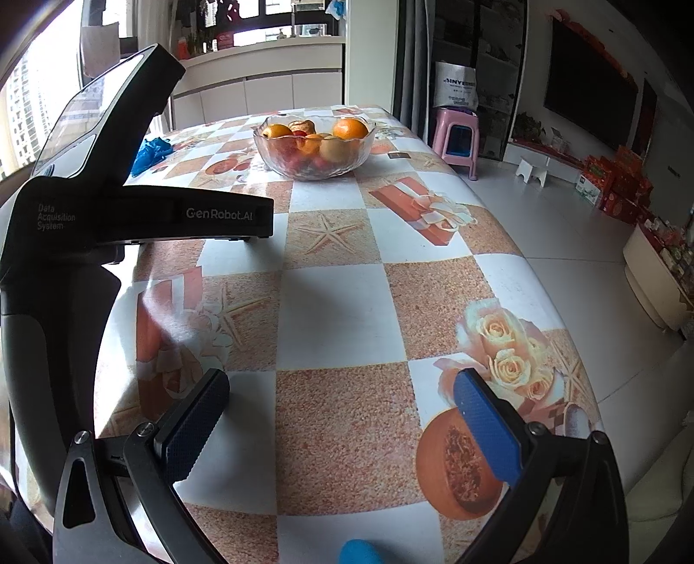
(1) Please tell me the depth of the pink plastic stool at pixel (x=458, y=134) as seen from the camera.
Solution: 1.344 m
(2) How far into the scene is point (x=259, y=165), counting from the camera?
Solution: 0.278 m
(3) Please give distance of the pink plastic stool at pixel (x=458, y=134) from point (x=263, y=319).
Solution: 1.774 m
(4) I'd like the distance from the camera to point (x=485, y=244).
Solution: 0.172 m
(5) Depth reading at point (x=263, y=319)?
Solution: 0.138 m
